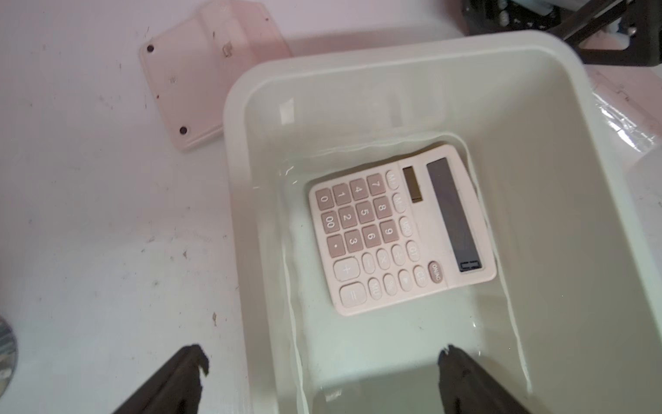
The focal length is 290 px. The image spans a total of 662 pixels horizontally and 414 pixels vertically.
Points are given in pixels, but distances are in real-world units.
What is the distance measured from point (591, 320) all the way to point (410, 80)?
0.587 ft

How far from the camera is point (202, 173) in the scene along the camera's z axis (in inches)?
11.28

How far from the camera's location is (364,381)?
0.268 m

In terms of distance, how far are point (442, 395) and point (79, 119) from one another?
0.371m

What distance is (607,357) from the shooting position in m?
0.182

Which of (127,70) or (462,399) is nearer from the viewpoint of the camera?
(462,399)

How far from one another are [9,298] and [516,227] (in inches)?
17.10

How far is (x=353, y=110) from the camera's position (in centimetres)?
20.6

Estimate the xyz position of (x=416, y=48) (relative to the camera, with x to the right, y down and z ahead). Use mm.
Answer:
(50, -88, 172)

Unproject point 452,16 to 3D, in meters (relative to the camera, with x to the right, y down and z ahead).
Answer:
(0.144, -0.213, 0.349)

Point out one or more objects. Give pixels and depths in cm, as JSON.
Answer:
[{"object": "cream storage box", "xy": [396, 51], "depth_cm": 17.1}, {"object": "pink calculator", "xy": [400, 229], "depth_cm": 27.0}]

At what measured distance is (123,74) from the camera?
296 millimetres

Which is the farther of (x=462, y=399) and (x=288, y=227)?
(x=288, y=227)

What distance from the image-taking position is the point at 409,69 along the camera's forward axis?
0.178 m

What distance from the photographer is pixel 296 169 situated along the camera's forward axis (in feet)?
0.965

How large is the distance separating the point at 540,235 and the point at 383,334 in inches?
5.88

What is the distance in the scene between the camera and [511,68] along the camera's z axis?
7.71 inches

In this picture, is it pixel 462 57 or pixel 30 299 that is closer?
pixel 462 57
